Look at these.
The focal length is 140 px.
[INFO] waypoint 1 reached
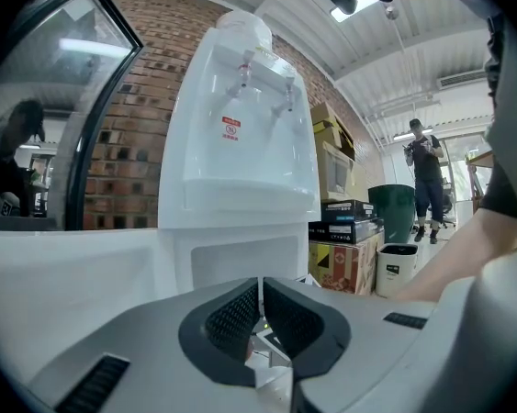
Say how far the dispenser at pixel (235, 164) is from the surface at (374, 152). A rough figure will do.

376 centimetres

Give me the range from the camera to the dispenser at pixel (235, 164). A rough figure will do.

20 centimetres

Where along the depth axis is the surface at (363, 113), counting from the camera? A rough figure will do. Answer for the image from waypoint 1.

207 centimetres

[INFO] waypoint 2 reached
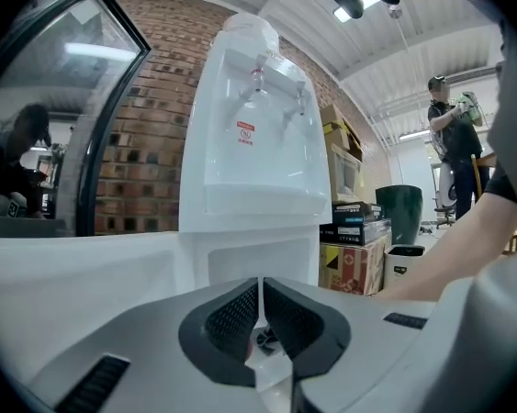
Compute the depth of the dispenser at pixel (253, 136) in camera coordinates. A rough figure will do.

21 centimetres

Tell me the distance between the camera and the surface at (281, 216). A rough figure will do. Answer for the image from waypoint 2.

20 centimetres

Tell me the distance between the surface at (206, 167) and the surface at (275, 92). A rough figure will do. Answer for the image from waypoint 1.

23 centimetres

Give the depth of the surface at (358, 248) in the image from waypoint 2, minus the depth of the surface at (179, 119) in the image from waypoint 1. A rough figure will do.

23 centimetres

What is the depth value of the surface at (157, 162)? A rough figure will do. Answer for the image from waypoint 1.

38 centimetres

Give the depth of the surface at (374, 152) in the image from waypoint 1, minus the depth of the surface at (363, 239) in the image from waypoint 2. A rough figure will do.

213 centimetres

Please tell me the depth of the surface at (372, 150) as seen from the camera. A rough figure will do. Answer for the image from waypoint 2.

209 centimetres

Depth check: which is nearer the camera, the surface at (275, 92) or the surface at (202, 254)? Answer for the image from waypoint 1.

The surface at (202, 254)

